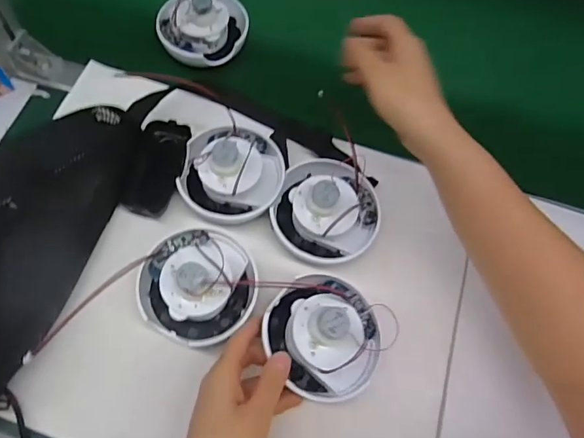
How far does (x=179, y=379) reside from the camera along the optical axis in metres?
0.429

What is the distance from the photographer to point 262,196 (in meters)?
0.479

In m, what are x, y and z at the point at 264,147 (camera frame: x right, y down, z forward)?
(-0.030, -0.076, 0.498)

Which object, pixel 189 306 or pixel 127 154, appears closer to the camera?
pixel 189 306

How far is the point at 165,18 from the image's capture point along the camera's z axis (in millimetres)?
563

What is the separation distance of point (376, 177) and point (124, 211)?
0.276m

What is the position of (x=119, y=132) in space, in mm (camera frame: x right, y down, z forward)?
(-185, -92, 488)

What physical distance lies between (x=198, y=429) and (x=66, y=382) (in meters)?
0.144

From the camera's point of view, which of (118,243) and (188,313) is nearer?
(188,313)

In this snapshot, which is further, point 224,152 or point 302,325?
point 224,152

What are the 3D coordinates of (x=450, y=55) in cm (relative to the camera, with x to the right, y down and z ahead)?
(42.3, -44.1, 127.7)

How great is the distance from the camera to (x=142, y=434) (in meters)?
0.414

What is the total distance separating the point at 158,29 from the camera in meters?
0.562

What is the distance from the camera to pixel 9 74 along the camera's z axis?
0.531m

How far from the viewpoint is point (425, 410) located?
1.452 ft

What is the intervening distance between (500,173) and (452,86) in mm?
1084

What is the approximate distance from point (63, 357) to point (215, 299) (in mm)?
149

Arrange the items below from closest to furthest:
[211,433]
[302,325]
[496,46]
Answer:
[211,433] < [302,325] < [496,46]

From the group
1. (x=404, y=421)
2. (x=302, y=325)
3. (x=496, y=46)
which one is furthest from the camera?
(x=496, y=46)

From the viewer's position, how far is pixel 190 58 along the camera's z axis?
1.801 ft

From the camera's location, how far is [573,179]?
1.329m

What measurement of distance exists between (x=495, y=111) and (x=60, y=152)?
1.242m

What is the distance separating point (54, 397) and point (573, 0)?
1.260m
